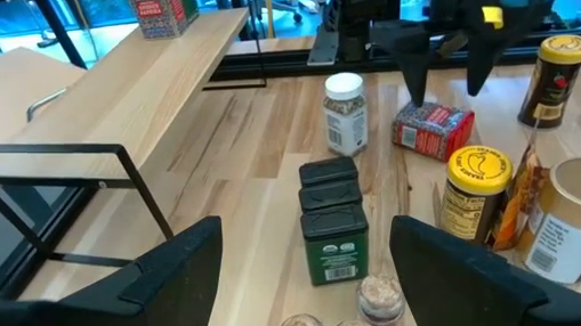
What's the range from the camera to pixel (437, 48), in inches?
roughly 25.6in
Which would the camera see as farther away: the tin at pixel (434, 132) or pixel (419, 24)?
the tin at pixel (434, 132)
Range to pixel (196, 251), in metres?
roughly 0.081m
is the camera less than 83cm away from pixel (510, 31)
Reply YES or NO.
YES
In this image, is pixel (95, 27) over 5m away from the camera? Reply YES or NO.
NO
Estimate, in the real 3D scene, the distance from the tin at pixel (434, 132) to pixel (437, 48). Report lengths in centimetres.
roughly 25.4cm
